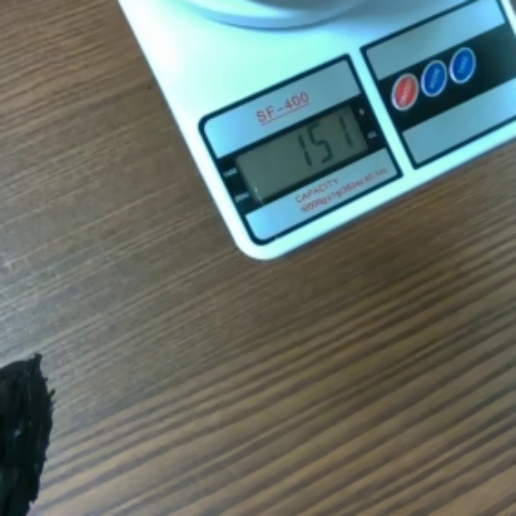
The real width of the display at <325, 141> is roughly 2.1 cm.
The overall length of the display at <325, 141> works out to 5.1 cm.
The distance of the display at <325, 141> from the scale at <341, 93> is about 2.1 cm.
